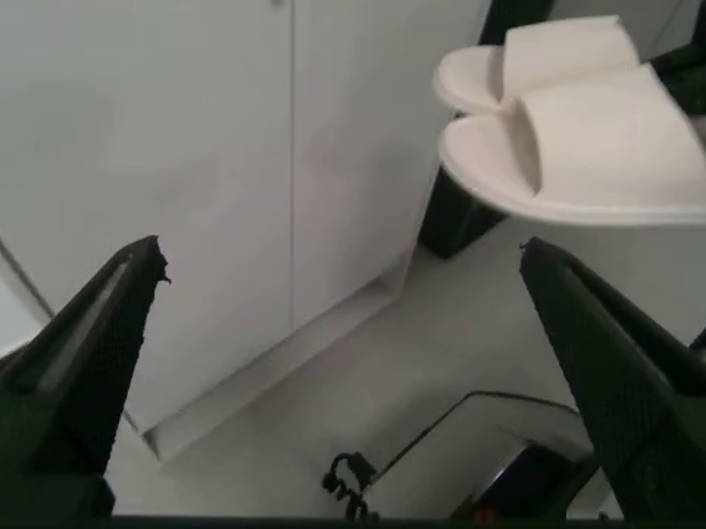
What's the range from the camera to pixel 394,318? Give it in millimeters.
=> 888 millimeters.
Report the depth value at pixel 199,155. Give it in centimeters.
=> 32 centimeters.
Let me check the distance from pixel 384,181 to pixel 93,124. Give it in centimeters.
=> 34 centimeters.
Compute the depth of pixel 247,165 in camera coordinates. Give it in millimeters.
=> 362 millimeters.
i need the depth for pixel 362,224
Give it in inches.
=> 22 inches.
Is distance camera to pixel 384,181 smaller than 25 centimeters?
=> No.
